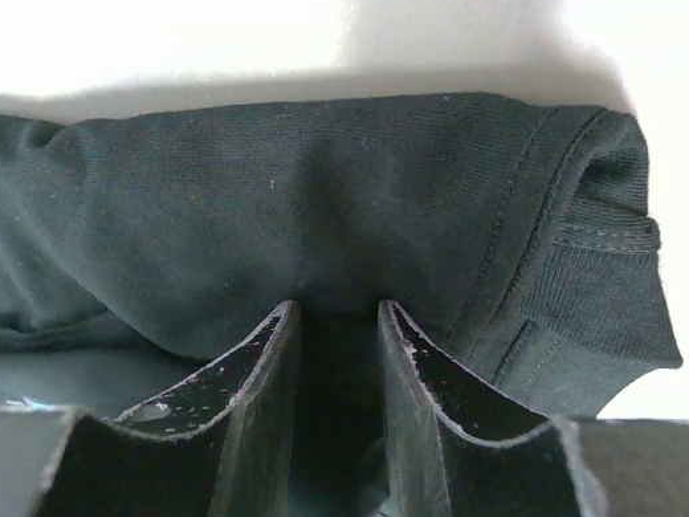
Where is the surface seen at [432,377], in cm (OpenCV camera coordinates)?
(1.5, 2.1, 9.1)

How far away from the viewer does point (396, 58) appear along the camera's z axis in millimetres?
105

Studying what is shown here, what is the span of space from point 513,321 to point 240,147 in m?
0.081

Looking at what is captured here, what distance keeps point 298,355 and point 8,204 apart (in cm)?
10.4

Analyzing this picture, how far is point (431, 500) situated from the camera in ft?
0.197

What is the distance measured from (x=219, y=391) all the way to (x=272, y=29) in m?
0.074

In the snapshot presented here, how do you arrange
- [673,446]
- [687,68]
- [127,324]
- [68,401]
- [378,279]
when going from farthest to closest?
[68,401] > [127,324] > [378,279] > [687,68] > [673,446]

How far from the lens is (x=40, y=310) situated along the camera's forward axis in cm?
18.4

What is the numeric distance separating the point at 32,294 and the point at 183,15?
119 millimetres

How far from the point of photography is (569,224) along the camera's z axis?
115mm

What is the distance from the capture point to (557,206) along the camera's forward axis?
0.111 meters

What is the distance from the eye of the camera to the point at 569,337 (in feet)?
0.419

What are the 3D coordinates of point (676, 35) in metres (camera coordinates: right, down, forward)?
(0.058, -0.039, 0.087)

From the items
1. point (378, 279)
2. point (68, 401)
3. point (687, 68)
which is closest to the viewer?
point (687, 68)

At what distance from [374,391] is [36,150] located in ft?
0.398

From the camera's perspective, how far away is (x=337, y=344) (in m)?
0.155

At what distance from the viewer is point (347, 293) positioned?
142 mm

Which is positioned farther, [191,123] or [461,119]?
[191,123]

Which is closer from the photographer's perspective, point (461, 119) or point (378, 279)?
point (461, 119)

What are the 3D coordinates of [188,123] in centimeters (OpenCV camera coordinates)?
(-3.9, -3.4, 13.0)

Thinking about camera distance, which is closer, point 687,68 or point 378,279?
point 687,68

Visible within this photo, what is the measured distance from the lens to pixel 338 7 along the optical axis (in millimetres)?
102

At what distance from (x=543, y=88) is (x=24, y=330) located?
0.197m
